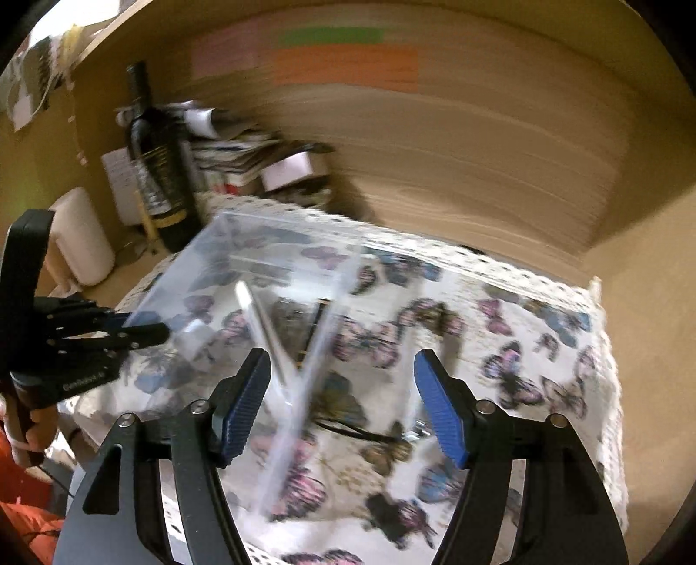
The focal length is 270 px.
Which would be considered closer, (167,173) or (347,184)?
(167,173)

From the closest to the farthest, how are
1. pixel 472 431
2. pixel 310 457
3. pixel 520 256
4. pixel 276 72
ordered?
pixel 472 431 < pixel 310 457 < pixel 276 72 < pixel 520 256

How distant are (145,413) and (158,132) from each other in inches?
12.52

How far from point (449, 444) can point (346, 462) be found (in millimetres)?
138

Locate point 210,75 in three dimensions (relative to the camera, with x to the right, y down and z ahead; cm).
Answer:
(-22.2, -36.3, 30.8)

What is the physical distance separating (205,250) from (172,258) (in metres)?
0.119

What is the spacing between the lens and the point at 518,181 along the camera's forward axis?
11.18 inches

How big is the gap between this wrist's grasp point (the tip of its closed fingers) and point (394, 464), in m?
0.114

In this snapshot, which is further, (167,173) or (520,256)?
(520,256)

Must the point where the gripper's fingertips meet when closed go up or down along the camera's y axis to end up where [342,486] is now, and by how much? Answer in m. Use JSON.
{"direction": "down", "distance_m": 0.109}

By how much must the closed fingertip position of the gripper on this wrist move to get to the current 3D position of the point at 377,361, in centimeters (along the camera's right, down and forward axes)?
(3.2, 3.0, 10.7)

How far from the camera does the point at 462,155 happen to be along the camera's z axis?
297mm

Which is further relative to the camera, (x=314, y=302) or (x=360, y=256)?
(x=360, y=256)

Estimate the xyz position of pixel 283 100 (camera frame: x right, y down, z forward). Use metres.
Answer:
(-0.085, -0.279, 0.321)

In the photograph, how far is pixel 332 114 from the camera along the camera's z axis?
320mm

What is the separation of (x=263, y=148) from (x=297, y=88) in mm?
105

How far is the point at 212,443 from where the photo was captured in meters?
0.060

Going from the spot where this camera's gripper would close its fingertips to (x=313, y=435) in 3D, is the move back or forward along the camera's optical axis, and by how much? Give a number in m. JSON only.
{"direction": "forward", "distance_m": 0.057}

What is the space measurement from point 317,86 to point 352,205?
193 millimetres

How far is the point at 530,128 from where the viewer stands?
8.97 inches

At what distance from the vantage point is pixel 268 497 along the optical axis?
0.488 feet

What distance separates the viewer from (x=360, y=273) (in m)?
0.306

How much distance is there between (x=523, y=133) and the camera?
23.8 cm

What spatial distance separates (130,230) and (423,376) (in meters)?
0.529

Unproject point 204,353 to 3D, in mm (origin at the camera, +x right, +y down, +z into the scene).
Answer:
(-114, 55, 200)

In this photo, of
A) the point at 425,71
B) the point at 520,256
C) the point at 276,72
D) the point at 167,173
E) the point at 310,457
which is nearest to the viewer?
the point at 310,457

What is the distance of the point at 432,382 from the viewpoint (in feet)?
0.297
